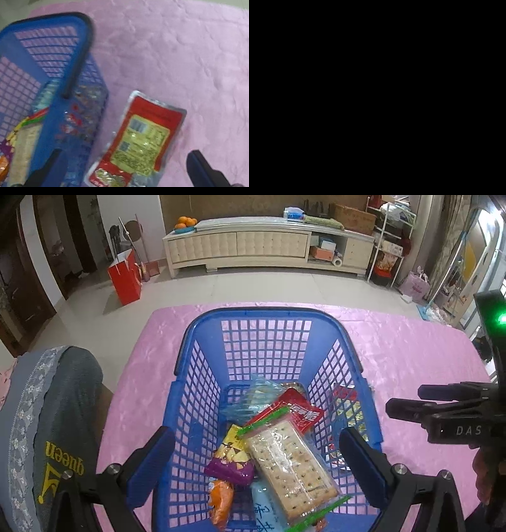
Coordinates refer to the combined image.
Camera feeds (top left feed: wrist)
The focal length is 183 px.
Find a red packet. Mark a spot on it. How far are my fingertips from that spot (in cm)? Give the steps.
Where the fingertips would meet: at (128, 153), depth ≈ 12.9 cm
Red packet: at (138, 147), depth ≈ 22.7 cm
Forward = object depth − fingertip depth = 22.7 − 12.9 = 9.8 cm
Right of the fingertips ≈ 1.4 cm
Down from the fingertips ≈ 2.1 cm
Total distance = √(forward² + right² + down²) = √(9.8² + 1.4² + 2.1²) = 10.1 cm
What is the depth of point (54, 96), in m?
0.143
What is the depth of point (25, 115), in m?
0.296
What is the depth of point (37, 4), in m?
1.322
